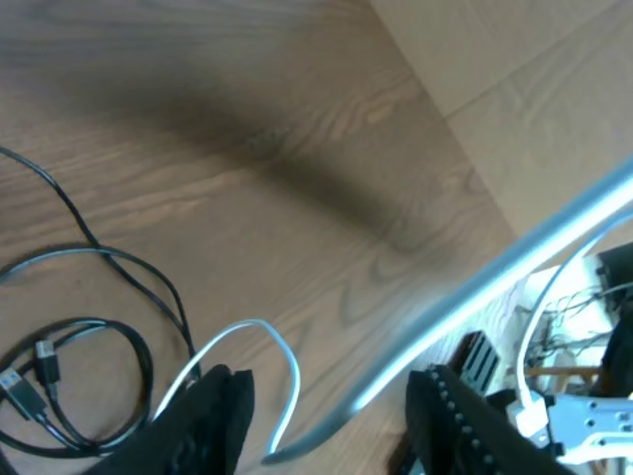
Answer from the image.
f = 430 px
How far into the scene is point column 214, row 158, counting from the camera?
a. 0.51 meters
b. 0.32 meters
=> a.
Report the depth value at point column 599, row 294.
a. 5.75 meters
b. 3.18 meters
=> b.
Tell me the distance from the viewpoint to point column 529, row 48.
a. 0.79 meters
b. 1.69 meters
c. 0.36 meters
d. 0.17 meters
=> a.
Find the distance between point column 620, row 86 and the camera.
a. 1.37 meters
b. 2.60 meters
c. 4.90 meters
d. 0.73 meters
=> d.
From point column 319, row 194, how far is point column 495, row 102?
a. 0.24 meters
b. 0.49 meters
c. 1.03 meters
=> b.
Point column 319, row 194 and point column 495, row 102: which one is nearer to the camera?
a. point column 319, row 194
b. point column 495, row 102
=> a.
